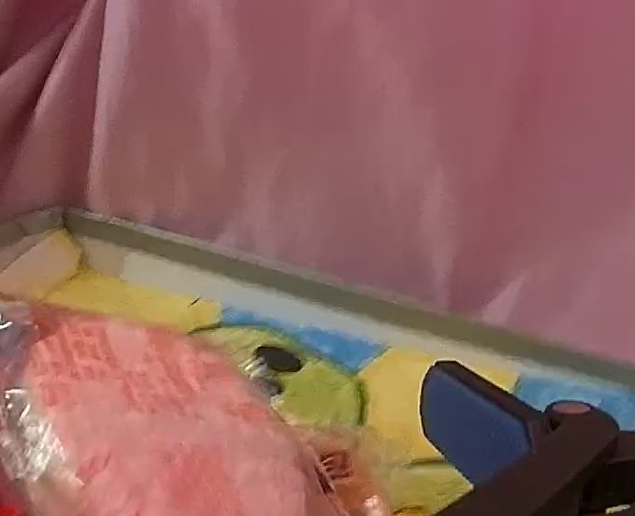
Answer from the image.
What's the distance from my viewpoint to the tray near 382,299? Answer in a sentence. The tray near 382,299 is at a depth of 13.1 inches.
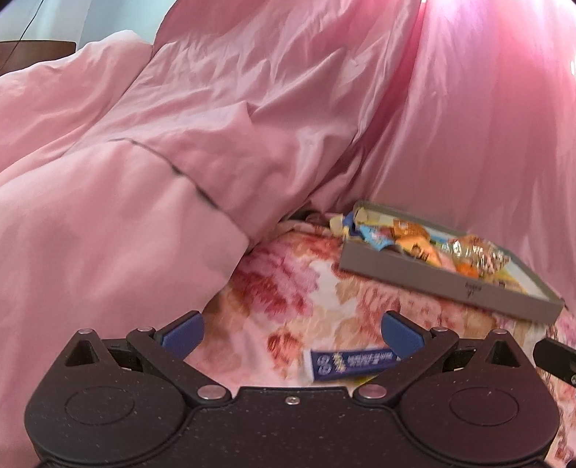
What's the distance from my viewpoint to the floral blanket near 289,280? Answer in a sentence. The floral blanket near 289,280 is at a depth of 12.1 inches.
